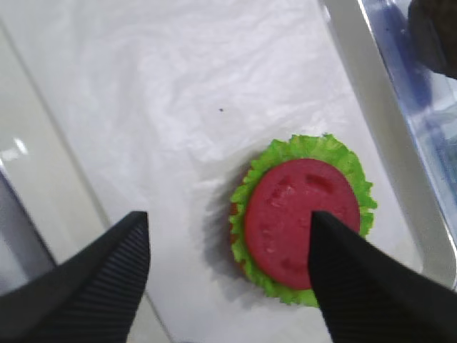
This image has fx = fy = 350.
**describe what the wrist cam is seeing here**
A round red piece that looks like a tomato slice sits on a frilly green lettuce-like piece, on a pale surface. The dark gripper tips are at the bottom of the view. Part of a dark brown object shows in the top right corner, in a bluish-grey area past a pale rim.

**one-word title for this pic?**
Tomato

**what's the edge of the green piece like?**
It's ruffled and frilly, like a lettuce leaf.

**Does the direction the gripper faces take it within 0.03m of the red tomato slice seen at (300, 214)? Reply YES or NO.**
NO

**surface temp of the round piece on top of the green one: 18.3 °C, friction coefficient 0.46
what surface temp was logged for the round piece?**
It was logged at 18.3 °C.

